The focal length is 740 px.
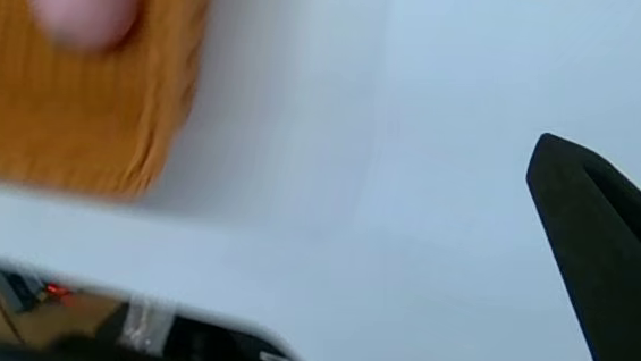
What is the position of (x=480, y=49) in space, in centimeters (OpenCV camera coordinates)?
(8.9, -7.5, 45.7)

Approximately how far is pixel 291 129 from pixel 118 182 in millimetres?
120

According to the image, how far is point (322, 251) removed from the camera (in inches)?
18.97

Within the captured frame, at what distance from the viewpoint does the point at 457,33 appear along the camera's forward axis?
1.502ft

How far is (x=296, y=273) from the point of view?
48.5cm

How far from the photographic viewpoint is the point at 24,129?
45.5 centimetres

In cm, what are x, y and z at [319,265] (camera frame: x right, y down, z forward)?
(-0.2, 5.4, 48.3)

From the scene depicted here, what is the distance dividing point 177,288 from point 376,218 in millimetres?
140

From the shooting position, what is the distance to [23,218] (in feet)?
1.676

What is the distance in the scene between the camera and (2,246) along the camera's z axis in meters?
0.517

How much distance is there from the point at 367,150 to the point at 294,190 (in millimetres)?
51

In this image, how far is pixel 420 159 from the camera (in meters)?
0.469

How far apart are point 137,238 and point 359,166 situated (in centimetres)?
15.6

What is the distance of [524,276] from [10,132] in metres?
0.331

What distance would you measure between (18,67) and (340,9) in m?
0.222

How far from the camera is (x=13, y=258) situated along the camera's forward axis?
1.696ft

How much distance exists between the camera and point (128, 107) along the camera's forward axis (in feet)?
1.539

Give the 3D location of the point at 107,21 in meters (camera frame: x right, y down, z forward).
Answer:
(-0.129, -0.099, 0.439)
